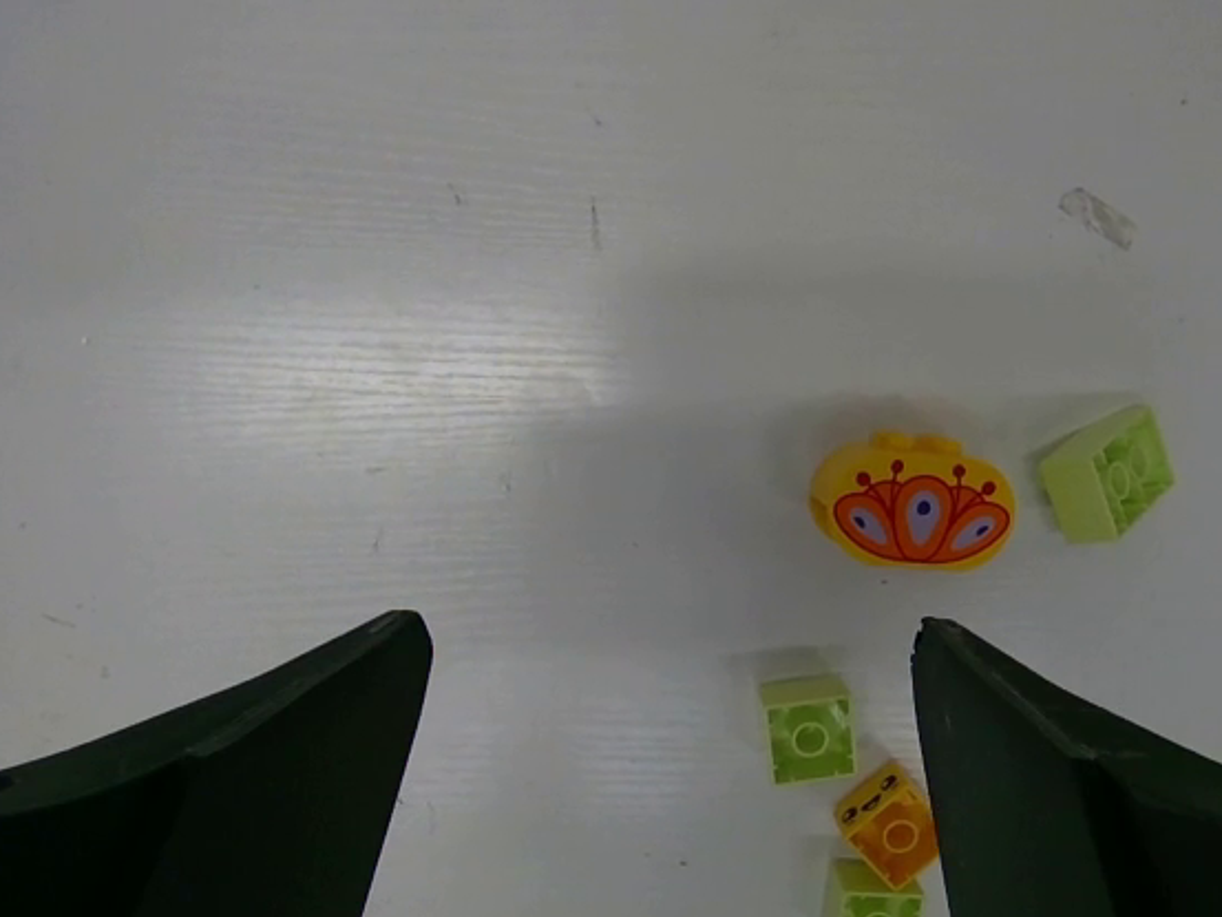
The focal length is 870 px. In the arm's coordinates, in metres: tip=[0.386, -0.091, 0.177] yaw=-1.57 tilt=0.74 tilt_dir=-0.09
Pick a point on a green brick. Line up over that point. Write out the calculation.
Green brick: pixel (807, 708)
Where the gripper would land: (638, 517)
Error right in the image ≈ 0.059 m
Error up in the image ≈ -0.066 m
Image right, in the arm's axes = (cos(yaw), sin(yaw)) = (cos(-1.57), sin(-1.57)) = (0.001, -1.000)
Image up, in the arm's axes = (-sin(yaw), cos(yaw)) = (1.000, 0.001)
Move = error right · image right + error up · image up = 0.059 · (0.001, -1.000) + (-0.066) · (1.000, 0.001) = (-0.066, -0.059) m
New position = tip + move = (0.386, -0.091) + (-0.066, -0.059) = (0.320, -0.150) m
Distance to move = √((-0.066)² + (-0.059)²) = 0.089 m
Already lined up (within 0.02 m)? 0.089 ≥ 0.02, so no
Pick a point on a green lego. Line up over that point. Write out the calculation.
Green lego: pixel (1105, 473)
Where the gripper would land: (638, 517)
Error right in the image ≈ 0.156 m
Error up in the image ≈ 0.018 m
Image right, in the arm's axes = (cos(yaw), sin(yaw)) = (cos(-1.57), sin(-1.57)) = (0.001, -1.000)
Image up, in the arm's axes = (-sin(yaw), cos(yaw)) = (1.000, 0.001)
Move = error right · image right + error up · image up = 0.156 · (0.001, -1.000) + 0.018 · (1.000, 0.001) = (0.018, -0.156) m
New position = tip + move = (0.386, -0.091) + (0.018, -0.156) = (0.404, -0.247) m
Distance to move = √(0.018² + (-0.156)²) = 0.157 m
Already lined up (within 0.02 m)? 0.157 ≥ 0.02, so no
